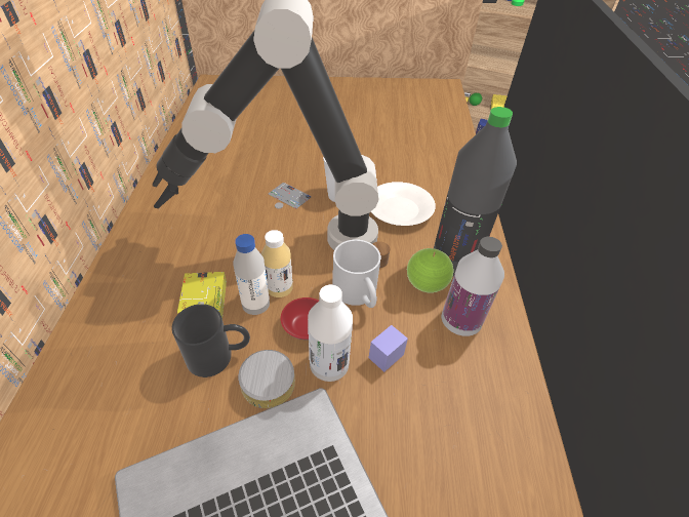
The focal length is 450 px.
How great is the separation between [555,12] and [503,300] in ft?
2.585

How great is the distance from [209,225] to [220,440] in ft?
1.545

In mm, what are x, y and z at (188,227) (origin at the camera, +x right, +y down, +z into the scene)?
(-335, -67, 932)

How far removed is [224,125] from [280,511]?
545 mm

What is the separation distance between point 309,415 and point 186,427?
182 millimetres

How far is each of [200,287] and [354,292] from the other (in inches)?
10.79

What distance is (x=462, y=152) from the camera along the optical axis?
2.356ft

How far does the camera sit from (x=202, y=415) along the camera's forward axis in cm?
65.5

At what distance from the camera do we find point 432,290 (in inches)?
31.70

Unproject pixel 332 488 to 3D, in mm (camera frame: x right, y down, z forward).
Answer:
(-17, 300, 588)

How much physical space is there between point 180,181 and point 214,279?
18.5cm

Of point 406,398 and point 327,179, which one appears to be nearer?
point 406,398

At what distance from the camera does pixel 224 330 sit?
66.9 cm

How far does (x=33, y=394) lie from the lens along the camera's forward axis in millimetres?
662

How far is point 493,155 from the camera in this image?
0.686 meters

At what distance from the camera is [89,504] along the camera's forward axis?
565 millimetres

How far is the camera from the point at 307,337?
0.727 m

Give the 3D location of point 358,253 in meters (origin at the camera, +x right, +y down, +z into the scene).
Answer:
(0.023, -0.008, 0.824)

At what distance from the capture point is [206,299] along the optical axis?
30.23 inches
